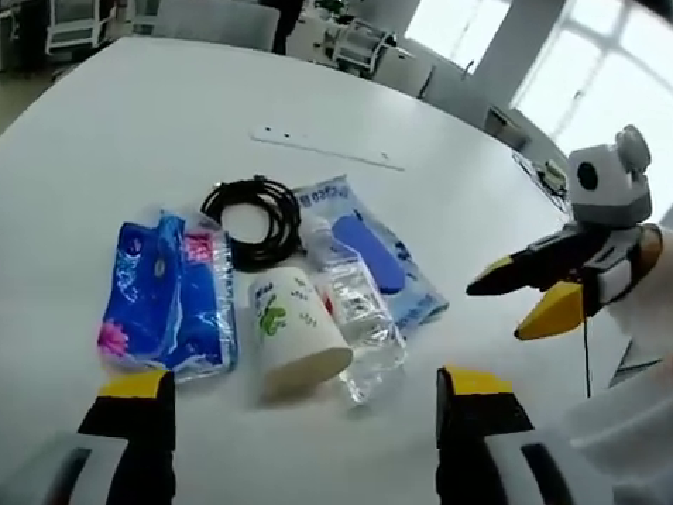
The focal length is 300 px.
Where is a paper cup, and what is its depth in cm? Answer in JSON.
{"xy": [302, 347], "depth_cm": 17.8}
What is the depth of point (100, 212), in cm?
26.2
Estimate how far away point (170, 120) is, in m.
0.41
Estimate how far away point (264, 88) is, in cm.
59.9
